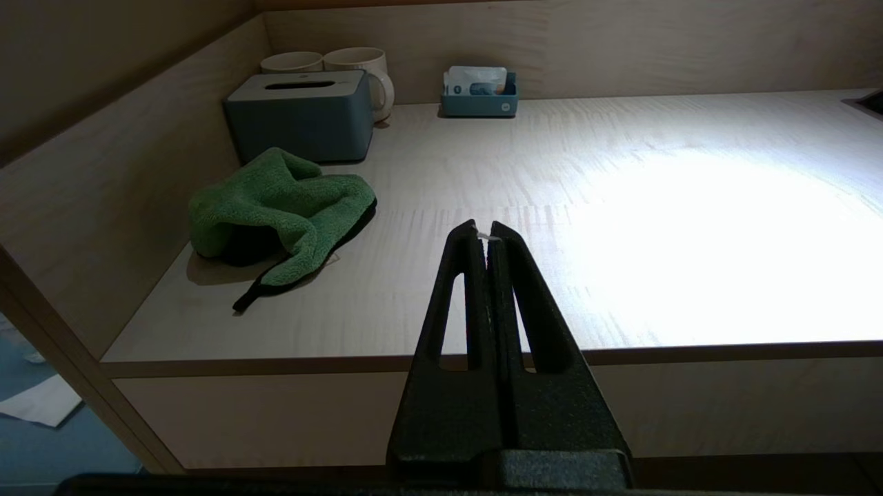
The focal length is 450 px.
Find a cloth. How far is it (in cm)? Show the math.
Pixel: (282, 207)
Endpoints: (216, 260), (344, 174)
Apparent span = √((344 - 216)² + (260 - 174)²) = 154 px
True span ≈ 15.2 cm
Distance from the camera = focal length × true span / apparent span = 450 × 15.2 / 154 = 44.4 cm
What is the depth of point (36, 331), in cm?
31.4
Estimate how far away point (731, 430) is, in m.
0.40
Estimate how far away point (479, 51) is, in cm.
70.1
